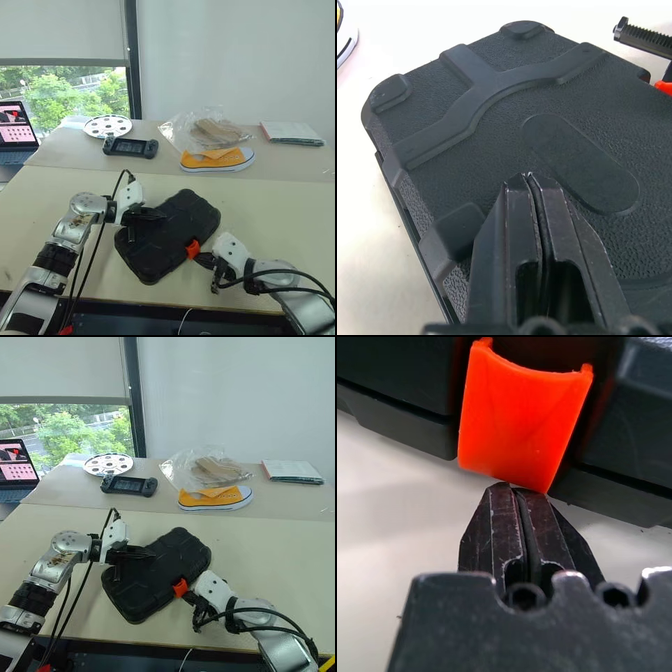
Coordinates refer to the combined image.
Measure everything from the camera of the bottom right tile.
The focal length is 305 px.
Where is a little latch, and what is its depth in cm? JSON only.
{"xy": [523, 418], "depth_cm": 7.0}
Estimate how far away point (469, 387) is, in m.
0.07
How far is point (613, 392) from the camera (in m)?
0.06
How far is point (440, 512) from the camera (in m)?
0.11
